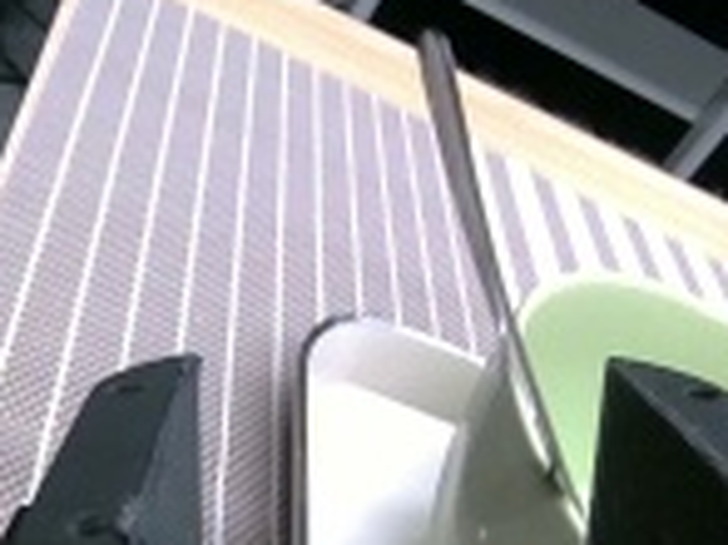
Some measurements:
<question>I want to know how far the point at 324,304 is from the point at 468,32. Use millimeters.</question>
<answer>Approximately 2277 mm.</answer>
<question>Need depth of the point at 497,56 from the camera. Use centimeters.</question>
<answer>Approximately 253 cm.</answer>
